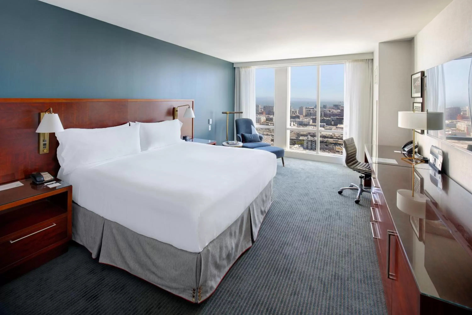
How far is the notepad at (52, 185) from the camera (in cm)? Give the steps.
Edge pixels: (47, 186), (60, 183)
Real size across the view ≈ 12.8 cm
Apparent size = √((60 − 47)² + (186 − 183)²) = 13 px
Focal length ≈ 250 px
Depth = focal length × real size / apparent size = 250 × 12.8 / 13 = 246.2 cm
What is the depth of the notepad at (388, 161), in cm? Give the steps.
Edge pixels: (376, 160), (398, 163)
Real size across the view ≈ 26.9 cm
Apparent size = √((398 − 376)² + (163 − 160)²) = 22 px
Depth = focal length × real size / apparent size = 250 × 26.9 / 22 = 305.7 cm
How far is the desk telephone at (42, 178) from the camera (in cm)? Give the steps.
Edge pixels: (31, 180), (53, 176)
Real size across the view ≈ 20.9 cm
Apparent size = √((53 − 31)² + (180 − 176)²) = 22 px
Depth = focal length × real size / apparent size = 250 × 20.9 / 22 = 237.5 cm
